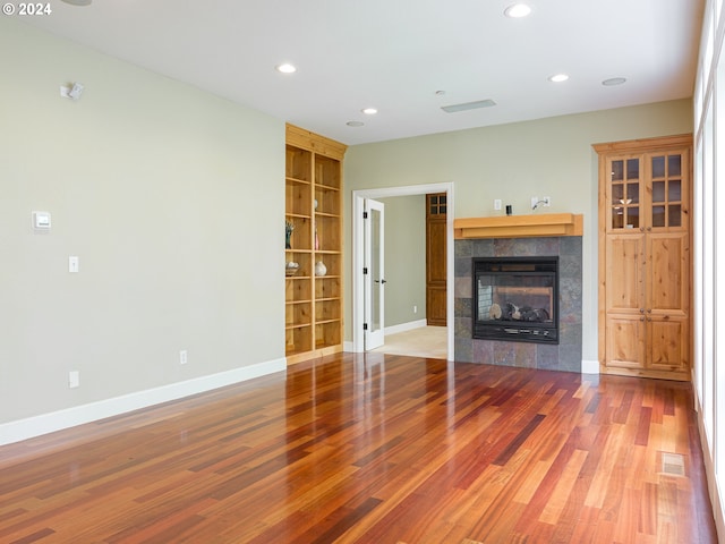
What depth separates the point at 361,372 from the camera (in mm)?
5785

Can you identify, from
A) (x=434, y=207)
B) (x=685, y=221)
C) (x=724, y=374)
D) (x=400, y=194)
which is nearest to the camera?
(x=724, y=374)

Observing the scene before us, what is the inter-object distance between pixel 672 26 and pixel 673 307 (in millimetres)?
2811

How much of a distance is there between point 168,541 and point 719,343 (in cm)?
257

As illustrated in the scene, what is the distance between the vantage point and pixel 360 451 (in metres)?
3.26

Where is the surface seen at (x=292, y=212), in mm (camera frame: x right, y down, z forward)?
(-892, -761, 6750)

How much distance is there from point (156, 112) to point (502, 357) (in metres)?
4.44

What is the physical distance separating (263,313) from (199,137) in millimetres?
1929

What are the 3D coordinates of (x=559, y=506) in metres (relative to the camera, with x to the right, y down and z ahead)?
(0.94, 1.12, 2.52)

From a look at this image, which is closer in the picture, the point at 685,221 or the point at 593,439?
the point at 593,439

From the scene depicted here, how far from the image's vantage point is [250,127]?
18.1ft

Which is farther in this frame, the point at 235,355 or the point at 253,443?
the point at 235,355

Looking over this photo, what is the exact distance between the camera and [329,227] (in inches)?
288

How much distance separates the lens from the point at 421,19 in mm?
3568

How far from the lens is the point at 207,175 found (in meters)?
5.01

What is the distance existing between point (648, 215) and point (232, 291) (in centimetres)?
434

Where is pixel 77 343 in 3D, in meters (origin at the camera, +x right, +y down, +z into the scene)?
(-2.10, 0.53, 3.89)

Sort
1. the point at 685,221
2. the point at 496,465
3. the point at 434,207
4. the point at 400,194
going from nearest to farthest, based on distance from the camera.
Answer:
the point at 496,465 → the point at 685,221 → the point at 400,194 → the point at 434,207

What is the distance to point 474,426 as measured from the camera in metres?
3.76

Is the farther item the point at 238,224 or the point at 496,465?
the point at 238,224

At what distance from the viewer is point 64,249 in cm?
382

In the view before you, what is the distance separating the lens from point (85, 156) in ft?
13.0

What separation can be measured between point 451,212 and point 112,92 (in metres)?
3.90
